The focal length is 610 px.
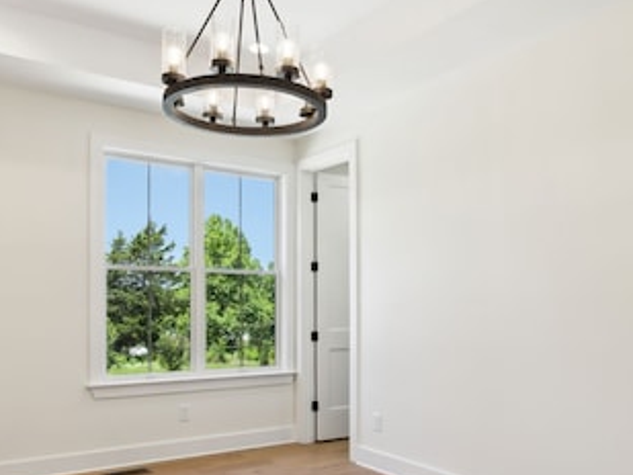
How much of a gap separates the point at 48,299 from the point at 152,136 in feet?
4.74

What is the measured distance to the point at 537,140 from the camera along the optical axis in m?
3.36

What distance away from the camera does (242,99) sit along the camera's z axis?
464 centimetres

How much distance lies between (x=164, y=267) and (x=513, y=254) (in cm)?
268

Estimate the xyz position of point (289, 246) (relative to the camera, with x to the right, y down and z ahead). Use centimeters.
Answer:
(-22, 10, 536)

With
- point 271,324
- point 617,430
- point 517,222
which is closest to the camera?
point 617,430

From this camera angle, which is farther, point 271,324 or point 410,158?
point 271,324

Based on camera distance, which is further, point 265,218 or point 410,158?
point 265,218

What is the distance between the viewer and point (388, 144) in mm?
4433

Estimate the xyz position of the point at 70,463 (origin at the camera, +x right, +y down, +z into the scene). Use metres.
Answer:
(-1.72, 1.60, 4.22)

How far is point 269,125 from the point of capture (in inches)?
123

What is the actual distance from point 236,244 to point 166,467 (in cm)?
187

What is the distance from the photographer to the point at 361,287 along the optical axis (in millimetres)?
4610

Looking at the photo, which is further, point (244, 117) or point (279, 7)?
point (244, 117)

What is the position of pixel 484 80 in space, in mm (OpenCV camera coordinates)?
(994, -902, 3718)

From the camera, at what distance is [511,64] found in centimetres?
357

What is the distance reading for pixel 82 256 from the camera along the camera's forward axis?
4.48m

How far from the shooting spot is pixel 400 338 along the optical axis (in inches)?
165

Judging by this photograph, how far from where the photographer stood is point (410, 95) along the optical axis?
13.9 feet

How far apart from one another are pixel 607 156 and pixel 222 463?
333cm

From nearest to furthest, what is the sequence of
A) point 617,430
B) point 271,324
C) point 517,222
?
point 617,430
point 517,222
point 271,324

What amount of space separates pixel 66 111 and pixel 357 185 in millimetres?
2121

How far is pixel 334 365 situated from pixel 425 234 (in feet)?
6.10
